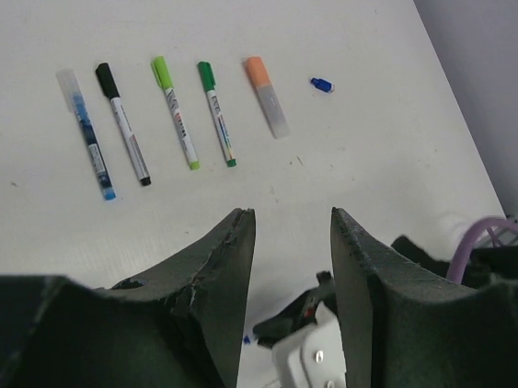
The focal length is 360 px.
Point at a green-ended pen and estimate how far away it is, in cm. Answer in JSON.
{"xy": [158, 65], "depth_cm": 42.0}
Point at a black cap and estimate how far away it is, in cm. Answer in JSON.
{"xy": [103, 71], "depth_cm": 38.3}
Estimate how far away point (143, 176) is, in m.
0.374
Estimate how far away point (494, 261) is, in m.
0.286
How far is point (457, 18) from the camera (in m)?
0.808
